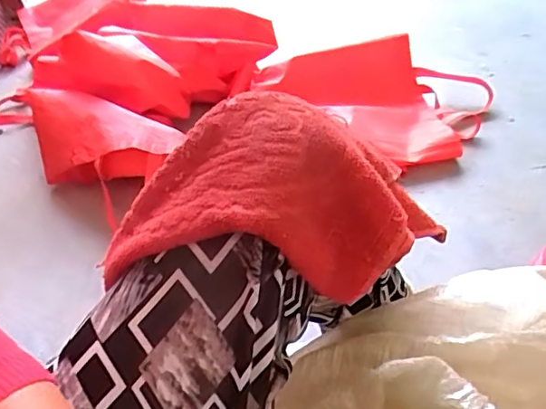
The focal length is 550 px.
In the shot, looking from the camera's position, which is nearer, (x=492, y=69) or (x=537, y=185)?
(x=537, y=185)

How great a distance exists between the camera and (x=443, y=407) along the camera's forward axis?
444 mm

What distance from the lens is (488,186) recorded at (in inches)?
41.81

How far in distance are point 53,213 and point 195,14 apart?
59.4cm

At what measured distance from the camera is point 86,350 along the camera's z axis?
1.227 ft

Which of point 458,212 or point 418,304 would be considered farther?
point 458,212

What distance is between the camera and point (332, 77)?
1.259 metres

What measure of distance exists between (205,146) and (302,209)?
9.2 cm

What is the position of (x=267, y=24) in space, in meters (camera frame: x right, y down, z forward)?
(-0.012, -0.406, 1.252)

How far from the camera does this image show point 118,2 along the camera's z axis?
147.3cm

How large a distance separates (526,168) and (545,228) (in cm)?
21.0

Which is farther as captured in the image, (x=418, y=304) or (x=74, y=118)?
(x=74, y=118)

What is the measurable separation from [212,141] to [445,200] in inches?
26.61

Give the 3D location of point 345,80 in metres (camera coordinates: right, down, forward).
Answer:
(0.164, -0.281, 1.252)

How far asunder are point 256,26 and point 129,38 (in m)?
0.280

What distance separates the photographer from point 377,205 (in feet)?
1.314

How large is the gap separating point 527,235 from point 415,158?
25.2 cm

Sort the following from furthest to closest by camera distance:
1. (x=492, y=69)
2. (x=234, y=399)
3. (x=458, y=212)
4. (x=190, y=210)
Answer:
(x=492, y=69), (x=458, y=212), (x=190, y=210), (x=234, y=399)

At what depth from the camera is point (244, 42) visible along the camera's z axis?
1.239 metres

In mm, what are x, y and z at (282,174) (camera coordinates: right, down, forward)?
(7, -21, 383)

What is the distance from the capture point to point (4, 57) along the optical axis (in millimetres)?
1508

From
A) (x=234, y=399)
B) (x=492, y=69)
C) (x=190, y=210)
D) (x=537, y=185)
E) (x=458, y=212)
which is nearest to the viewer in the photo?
(x=234, y=399)

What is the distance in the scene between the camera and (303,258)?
39.0cm
